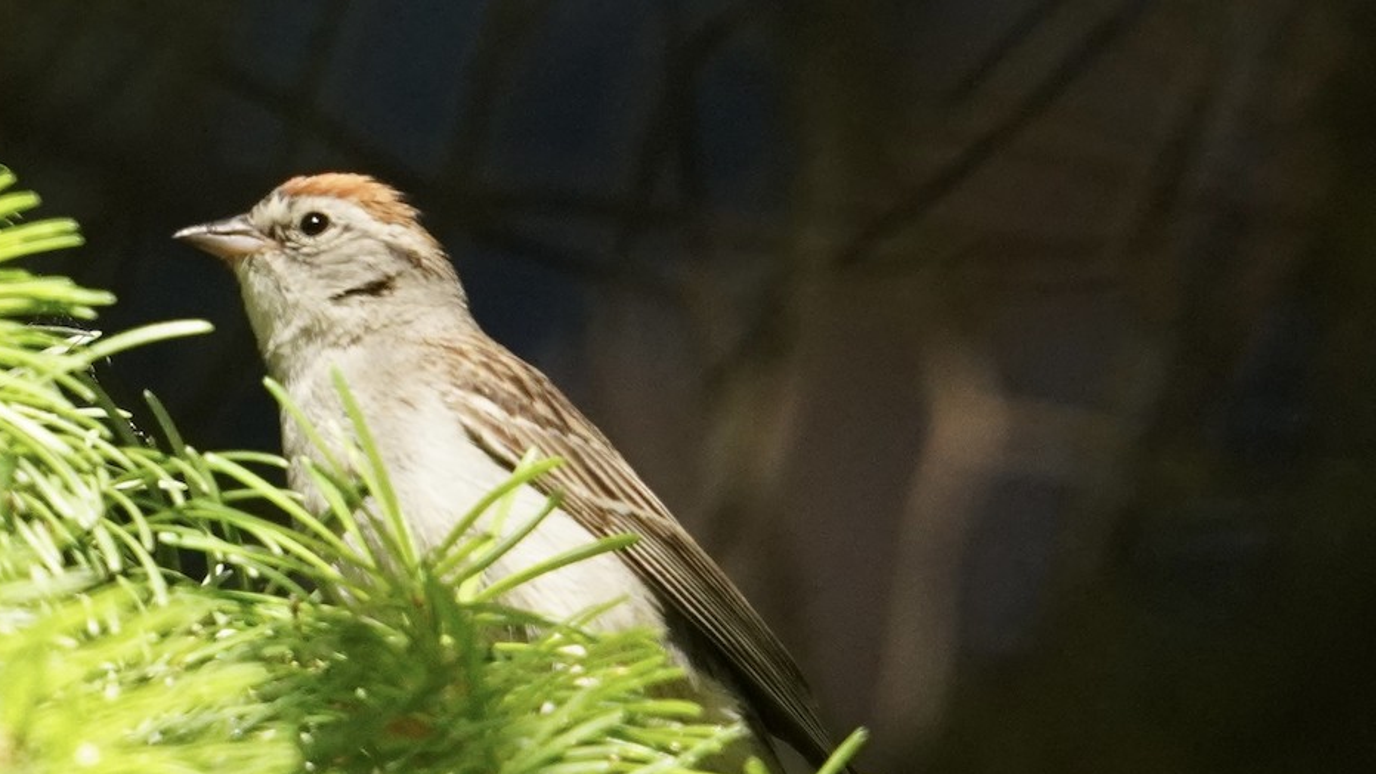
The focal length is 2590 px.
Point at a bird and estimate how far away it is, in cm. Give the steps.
Position in the image: (479, 433)
Edges: (240, 214), (825, 757)
Span in pixels = sqrt((825 - 240)**2 + (757 - 214)**2) = 798 px
True span ~ 9.5 cm
Distance from the camera = focal length * true span / span in pixels = 2590 * 9.5 / 798 = 30.8 cm
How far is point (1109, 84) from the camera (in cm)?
40.6
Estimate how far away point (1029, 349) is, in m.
0.408
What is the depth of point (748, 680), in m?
0.308
